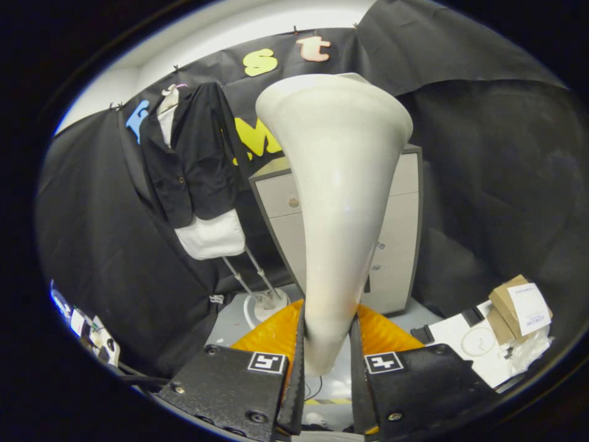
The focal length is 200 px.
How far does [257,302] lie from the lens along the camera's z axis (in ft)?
1.486

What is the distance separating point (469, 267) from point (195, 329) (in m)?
0.758

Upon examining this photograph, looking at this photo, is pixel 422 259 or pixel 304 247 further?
pixel 422 259

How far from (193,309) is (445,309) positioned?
0.709m

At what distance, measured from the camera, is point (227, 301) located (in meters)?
0.589

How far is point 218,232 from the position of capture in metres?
0.297

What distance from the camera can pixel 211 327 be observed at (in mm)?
492

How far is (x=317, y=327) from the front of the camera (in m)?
0.097

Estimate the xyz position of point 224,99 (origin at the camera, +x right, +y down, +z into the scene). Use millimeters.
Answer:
(-125, -220, 242)

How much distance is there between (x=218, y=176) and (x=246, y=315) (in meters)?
0.349

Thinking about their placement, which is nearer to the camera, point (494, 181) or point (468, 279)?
point (494, 181)

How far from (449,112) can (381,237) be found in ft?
0.961

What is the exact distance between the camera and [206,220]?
11.57 inches

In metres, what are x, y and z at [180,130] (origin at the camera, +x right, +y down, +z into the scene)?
(-0.193, -0.163, 0.244)

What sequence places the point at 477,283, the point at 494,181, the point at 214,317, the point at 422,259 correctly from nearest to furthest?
the point at 494,181 < the point at 477,283 < the point at 422,259 < the point at 214,317

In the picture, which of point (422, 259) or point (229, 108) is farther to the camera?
point (422, 259)

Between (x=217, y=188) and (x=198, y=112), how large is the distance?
149mm

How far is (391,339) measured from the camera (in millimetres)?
75

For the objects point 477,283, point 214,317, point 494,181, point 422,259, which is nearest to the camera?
point 494,181

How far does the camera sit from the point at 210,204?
28.2cm

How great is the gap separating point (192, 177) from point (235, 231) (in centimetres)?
11.8

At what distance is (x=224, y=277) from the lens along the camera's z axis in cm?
60.8

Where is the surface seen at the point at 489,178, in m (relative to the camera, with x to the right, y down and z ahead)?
(0.304, -0.083, 0.190)
